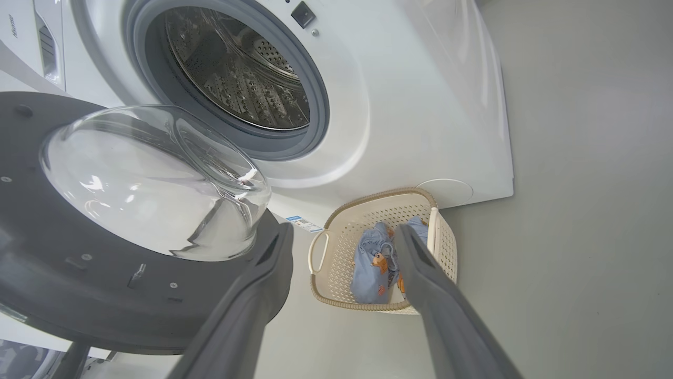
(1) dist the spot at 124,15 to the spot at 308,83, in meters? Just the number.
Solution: 0.276
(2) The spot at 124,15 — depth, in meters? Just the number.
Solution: 0.351
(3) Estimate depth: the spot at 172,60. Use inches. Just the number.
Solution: 19.2
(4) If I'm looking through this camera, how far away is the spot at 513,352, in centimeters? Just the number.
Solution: 38.9
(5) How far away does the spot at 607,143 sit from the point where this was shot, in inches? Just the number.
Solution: 16.8
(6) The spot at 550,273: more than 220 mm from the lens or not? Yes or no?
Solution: Yes.
